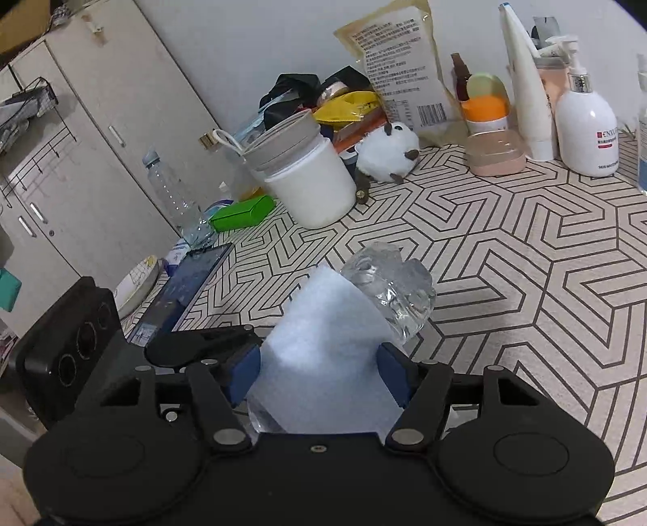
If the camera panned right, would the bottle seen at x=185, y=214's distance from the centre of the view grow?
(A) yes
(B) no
A
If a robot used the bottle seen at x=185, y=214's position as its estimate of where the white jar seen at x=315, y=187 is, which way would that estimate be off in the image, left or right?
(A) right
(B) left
B
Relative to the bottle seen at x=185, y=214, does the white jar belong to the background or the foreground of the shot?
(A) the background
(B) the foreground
B
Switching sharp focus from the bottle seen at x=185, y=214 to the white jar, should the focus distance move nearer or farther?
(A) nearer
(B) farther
A
